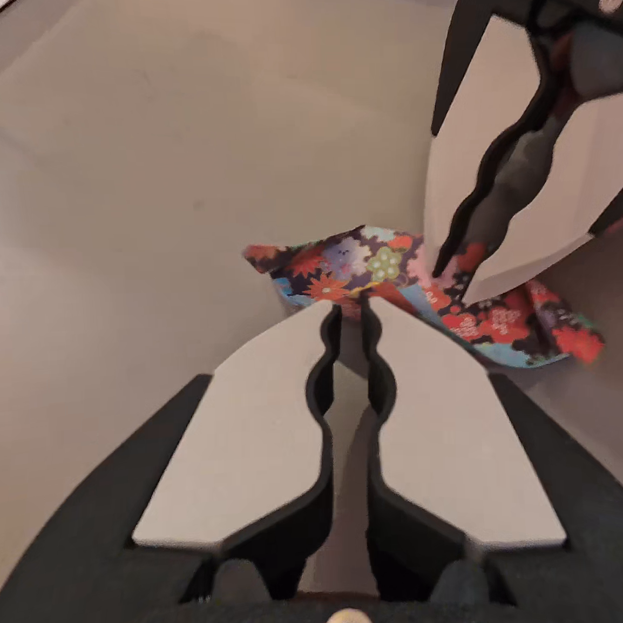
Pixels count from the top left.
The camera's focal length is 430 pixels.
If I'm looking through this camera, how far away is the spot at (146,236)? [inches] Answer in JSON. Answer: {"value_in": 9.7}
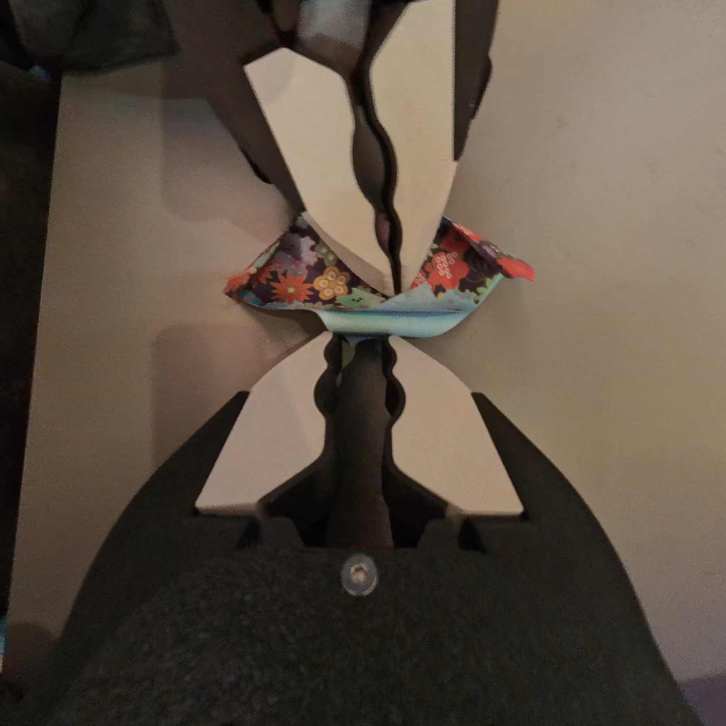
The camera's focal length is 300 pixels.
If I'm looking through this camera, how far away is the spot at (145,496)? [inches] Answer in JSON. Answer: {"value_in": 2.5}
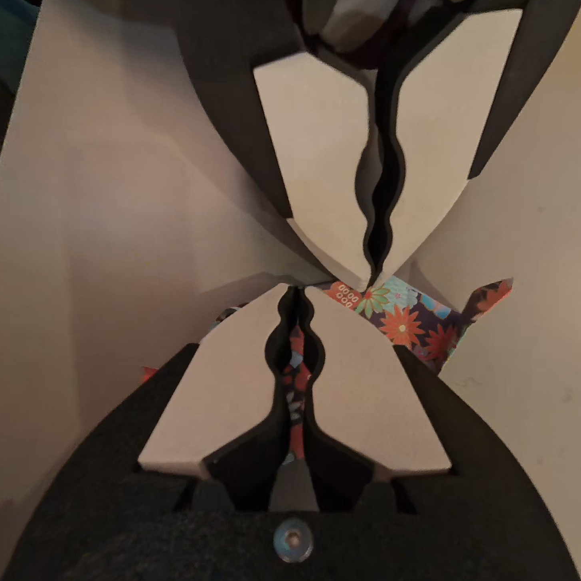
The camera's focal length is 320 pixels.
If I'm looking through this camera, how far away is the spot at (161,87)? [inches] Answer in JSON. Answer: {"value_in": 5.9}
